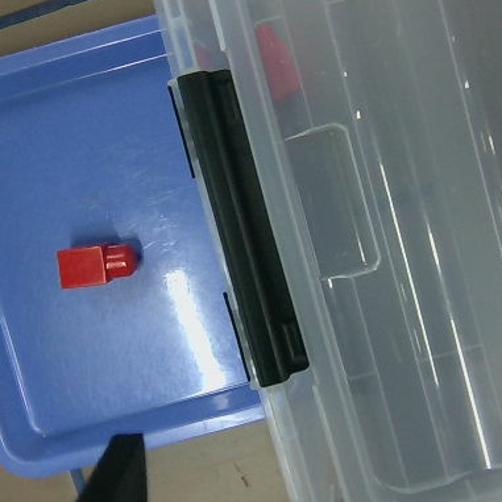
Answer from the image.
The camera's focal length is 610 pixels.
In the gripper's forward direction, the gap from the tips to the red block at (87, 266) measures 329 mm.
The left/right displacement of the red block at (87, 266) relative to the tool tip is 173 mm left.
